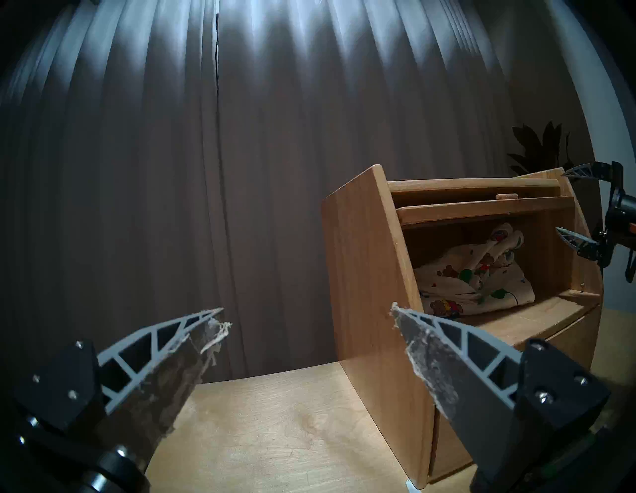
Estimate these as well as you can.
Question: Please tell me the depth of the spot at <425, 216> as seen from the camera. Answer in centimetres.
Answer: 26.5

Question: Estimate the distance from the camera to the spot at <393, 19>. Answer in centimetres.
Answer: 121.0

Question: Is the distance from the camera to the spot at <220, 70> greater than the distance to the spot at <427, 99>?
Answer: no

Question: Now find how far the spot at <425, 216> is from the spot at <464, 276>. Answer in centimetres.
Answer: 17.9

